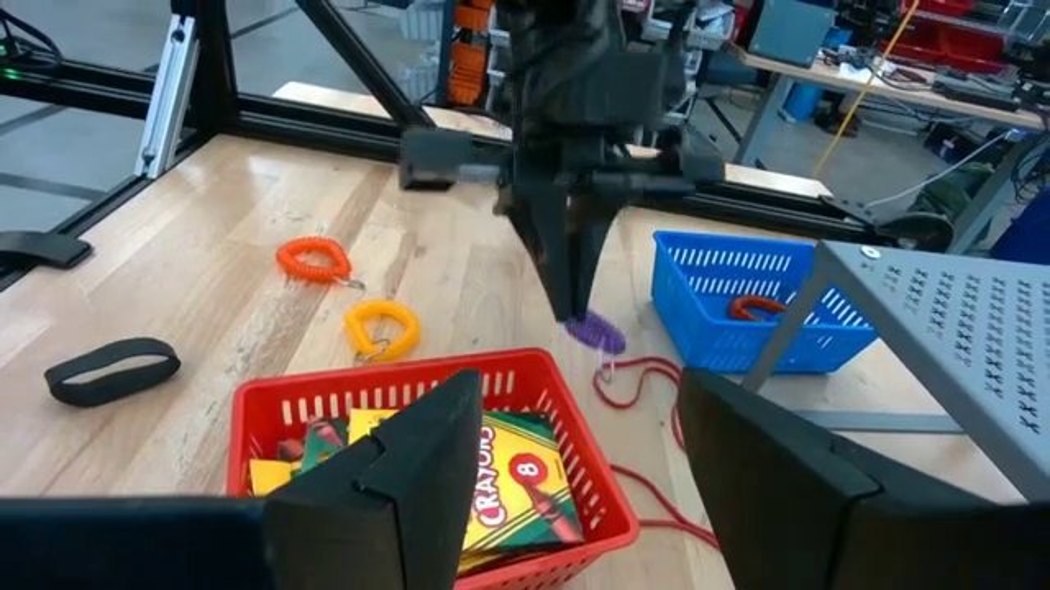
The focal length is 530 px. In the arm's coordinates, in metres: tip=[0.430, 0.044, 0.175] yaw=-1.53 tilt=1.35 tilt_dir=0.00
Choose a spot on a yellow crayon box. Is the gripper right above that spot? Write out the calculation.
Yellow crayon box: pixel (501, 477)
Spot straight below the gripper: below the picture
Gap right in the picture ~ -0.003 m
Gap up in the picture ~ 0.068 m
Picture right, in the arm's axes = (cos(yaw), sin(yaw)) = (cos(-1.53), sin(-1.53)) = (0.041, -0.999)
Picture up, in the arm's axes = (-sin(yaw), cos(yaw)) = (0.999, 0.041)
Move = gap right * picture right + gap up * picture up = -0.003 * (0.041, -0.999) + 0.068 * (0.999, 0.041) = (0.068, 0.006) m
Target = tip + move = (0.430, 0.044) + (0.068, 0.006) = (0.498, 0.050) m
Distance to move = sqrt(0.068**2 + 0.006**2) = 0.068 m
Lined up (within 0.02 m)? 0.068 >= 0.02, so no
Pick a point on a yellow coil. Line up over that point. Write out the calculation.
Yellow coil: pixel (379, 330)
Spot straight below the gripper: below the picture
Gap right in the picture ~ -0.086 m
Gap up in the picture ~ 0.207 m
Picture right, in the arm's axes = (cos(yaw), sin(yaw)) = (cos(-1.53), sin(-1.53)) = (0.041, -0.999)
Picture up, in the arm's axes = (-sin(yaw), cos(yaw)) = (0.999, 0.041)
Move = gap right * picture right + gap up * picture up = -0.086 * (0.041, -0.999) + 0.207 * (0.999, 0.041) = (0.203, 0.094) m
Target = tip + move = (0.430, 0.044) + (0.203, 0.094) = (0.633, 0.138) m
Distance to move = sqrt(0.203**2 + 0.094**2) = 0.224 m
Lined up already (within 0.02 m)? 0.224 >= 0.02, so no
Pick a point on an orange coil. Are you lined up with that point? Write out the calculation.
Orange coil: pixel (315, 258)
Spot straight below the gripper: below the picture
Gap right in the picture ~ -0.151 m
Gap up in the picture ~ 0.275 m
Picture right, in the arm's axes = (cos(yaw), sin(yaw)) = (cos(-1.53), sin(-1.53)) = (0.041, -0.999)
Picture up, in the arm's axes = (-sin(yaw), cos(yaw)) = (0.999, 0.041)
Move = gap right * picture right + gap up * picture up = -0.151 * (0.041, -0.999) + 0.275 * (0.999, 0.041) = (0.269, 0.162) m
Target = tip + move = (0.430, 0.044) + (0.269, 0.162) = (0.699, 0.206) m
Distance to move = sqrt(0.269**2 + 0.162**2) = 0.314 m
Lined up (within 0.02 m)? 0.314 >= 0.02, so no
